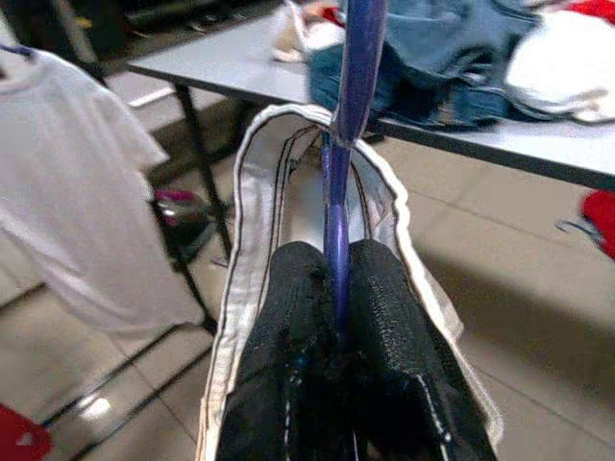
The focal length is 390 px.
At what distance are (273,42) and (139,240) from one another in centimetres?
44.1

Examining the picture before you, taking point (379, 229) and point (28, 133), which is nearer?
point (379, 229)

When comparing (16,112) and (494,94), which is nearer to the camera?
(494,94)

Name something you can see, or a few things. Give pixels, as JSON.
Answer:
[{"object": "purple hanger", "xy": [353, 86]}]

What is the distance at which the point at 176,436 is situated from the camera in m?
0.837

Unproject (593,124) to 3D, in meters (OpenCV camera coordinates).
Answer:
(0.256, -0.093, 0.345)

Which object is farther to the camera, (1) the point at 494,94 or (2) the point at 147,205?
(2) the point at 147,205

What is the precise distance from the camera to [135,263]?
79.4 cm

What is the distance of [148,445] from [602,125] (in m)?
0.955

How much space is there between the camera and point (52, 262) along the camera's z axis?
79.5 cm

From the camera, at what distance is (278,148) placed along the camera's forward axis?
0.485 ft

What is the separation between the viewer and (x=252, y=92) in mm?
527

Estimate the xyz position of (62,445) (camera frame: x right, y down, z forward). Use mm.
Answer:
(-549, 488, 869)

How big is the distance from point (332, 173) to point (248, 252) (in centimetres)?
8.6

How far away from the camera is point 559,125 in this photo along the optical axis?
352mm

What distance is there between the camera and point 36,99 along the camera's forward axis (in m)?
0.591

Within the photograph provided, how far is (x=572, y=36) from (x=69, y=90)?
2.113 ft

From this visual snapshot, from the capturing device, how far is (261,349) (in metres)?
0.063
